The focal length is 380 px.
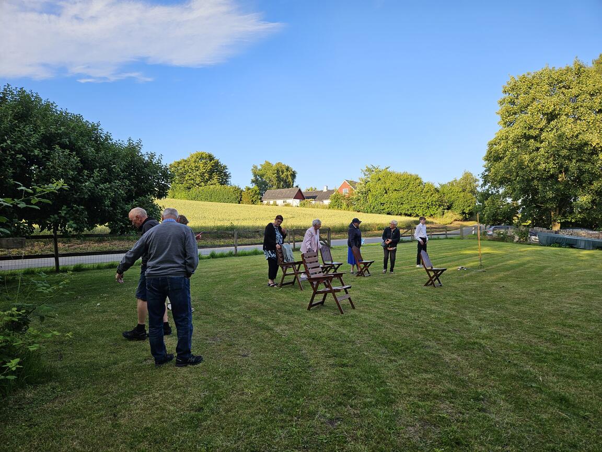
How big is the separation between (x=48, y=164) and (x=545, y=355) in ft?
34.9

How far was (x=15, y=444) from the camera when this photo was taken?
309 cm

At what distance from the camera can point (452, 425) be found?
11.0ft

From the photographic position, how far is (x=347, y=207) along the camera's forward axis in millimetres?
73250

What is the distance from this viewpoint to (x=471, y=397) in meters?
3.87

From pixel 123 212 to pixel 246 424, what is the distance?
9.38 m

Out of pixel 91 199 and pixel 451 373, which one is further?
pixel 91 199

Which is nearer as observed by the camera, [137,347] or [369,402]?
[369,402]

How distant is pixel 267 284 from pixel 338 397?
270 inches

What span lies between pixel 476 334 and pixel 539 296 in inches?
153

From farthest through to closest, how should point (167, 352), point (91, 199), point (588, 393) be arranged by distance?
point (91, 199)
point (167, 352)
point (588, 393)

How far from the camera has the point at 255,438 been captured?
10.5ft

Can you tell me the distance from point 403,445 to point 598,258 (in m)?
19.0

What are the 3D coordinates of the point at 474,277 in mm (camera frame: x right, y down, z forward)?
(5364, 1573, 11852)

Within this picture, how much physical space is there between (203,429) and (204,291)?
22.1ft

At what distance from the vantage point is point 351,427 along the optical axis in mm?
3346

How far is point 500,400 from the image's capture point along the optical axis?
3.80m

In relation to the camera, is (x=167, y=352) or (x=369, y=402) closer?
(x=369, y=402)

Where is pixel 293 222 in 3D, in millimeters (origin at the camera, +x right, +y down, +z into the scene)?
(-838, -433, 42438)

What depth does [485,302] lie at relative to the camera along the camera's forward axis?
825cm

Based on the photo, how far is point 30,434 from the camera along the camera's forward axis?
324cm

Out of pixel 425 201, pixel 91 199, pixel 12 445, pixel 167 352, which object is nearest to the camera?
pixel 12 445

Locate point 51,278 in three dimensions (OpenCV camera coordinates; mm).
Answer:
(-7190, 1513, 11062)
